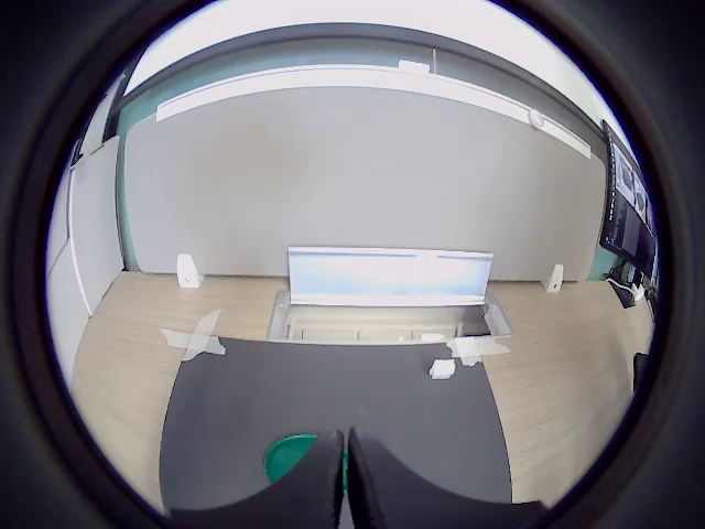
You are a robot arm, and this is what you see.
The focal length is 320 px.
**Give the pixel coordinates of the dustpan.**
I can't tell, because I don't see any dustpan.

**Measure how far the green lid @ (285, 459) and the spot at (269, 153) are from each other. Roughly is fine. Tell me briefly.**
Roughly 15 inches in a straight line.

